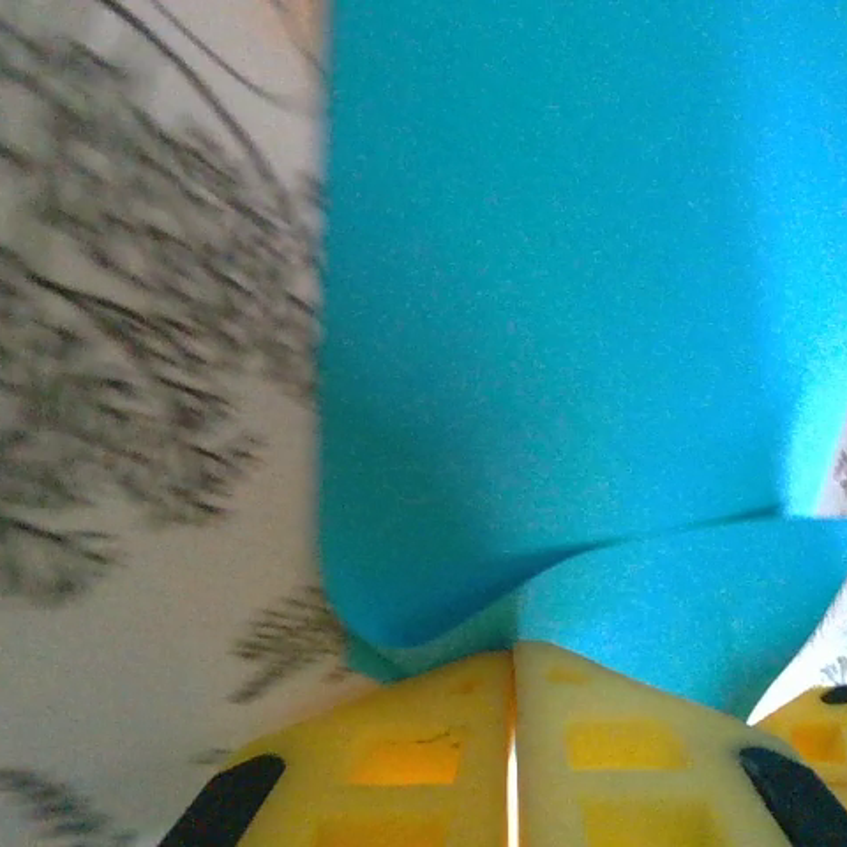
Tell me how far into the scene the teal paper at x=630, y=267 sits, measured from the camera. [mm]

80 millimeters.

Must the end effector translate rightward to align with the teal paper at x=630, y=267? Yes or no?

Yes.

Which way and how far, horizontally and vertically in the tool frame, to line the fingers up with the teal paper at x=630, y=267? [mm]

Right by 14 millimeters, then up by 53 millimeters.

